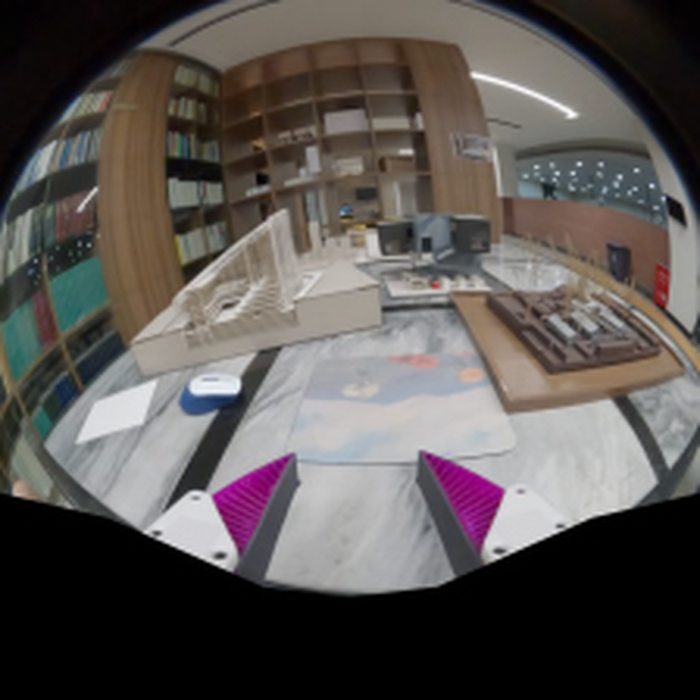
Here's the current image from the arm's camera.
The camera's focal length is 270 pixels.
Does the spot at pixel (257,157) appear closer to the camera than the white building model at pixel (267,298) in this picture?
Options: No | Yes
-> No
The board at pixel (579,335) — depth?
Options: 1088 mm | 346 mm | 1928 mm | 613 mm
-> 346 mm
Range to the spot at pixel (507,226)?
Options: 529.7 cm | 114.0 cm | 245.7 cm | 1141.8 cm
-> 529.7 cm
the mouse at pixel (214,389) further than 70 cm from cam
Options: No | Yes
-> No
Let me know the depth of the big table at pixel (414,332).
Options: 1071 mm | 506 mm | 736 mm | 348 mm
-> 506 mm
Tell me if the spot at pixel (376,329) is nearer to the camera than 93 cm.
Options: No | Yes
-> Yes
